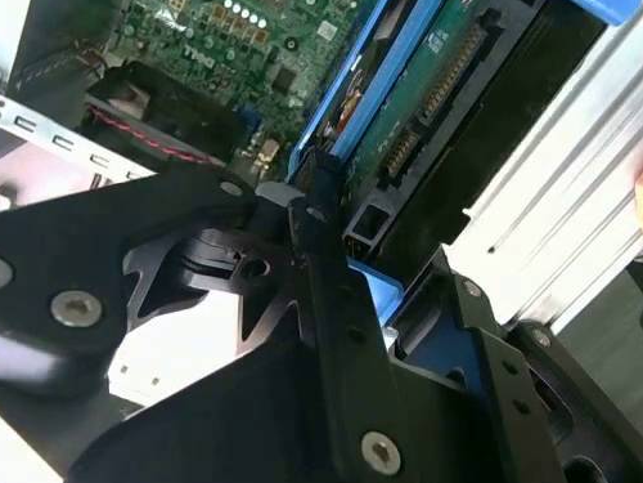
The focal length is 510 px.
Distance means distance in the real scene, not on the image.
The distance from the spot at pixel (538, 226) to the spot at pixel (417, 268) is 42.7cm.
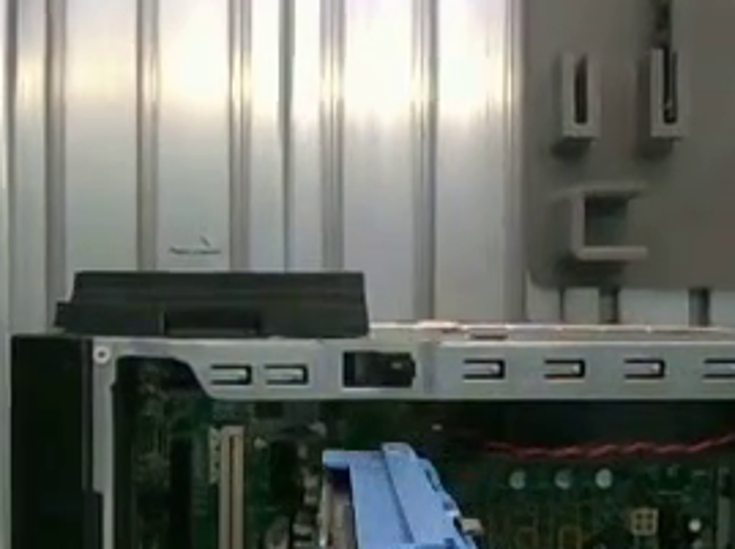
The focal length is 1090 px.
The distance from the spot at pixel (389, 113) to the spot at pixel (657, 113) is 11.1cm.
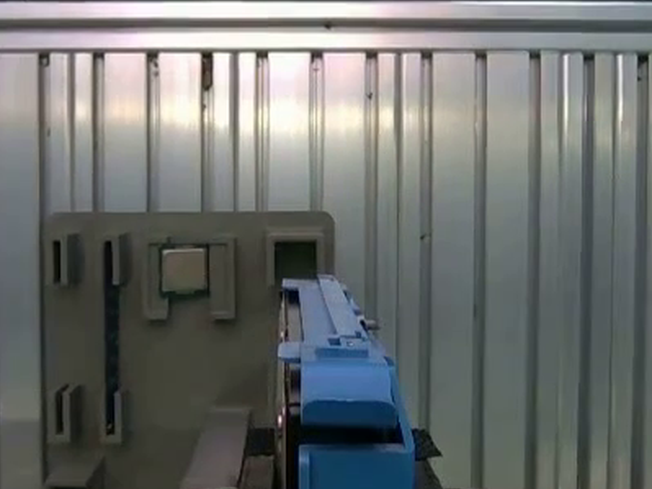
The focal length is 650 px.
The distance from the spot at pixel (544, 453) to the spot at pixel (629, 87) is 27.6cm.
